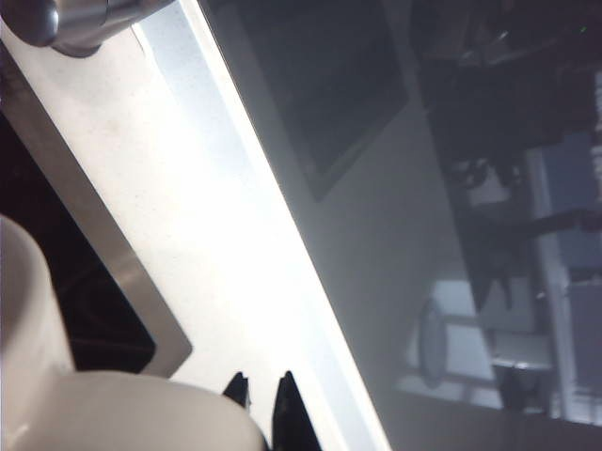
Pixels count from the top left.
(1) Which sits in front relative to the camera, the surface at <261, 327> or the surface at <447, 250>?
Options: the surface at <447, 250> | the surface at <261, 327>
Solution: the surface at <447, 250>
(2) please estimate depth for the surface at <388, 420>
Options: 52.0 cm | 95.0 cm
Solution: 52.0 cm
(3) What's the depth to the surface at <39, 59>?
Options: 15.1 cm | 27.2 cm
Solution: 27.2 cm
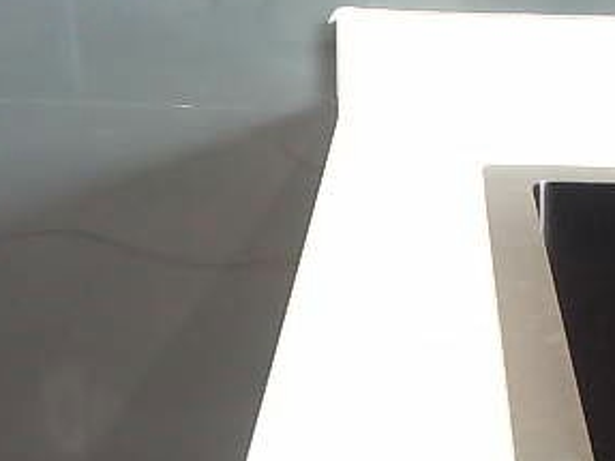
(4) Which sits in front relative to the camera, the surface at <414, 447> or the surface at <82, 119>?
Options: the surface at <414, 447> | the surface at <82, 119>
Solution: the surface at <414, 447>
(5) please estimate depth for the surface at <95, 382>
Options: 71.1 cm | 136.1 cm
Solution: 71.1 cm
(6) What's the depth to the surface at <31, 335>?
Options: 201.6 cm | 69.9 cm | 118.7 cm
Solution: 69.9 cm
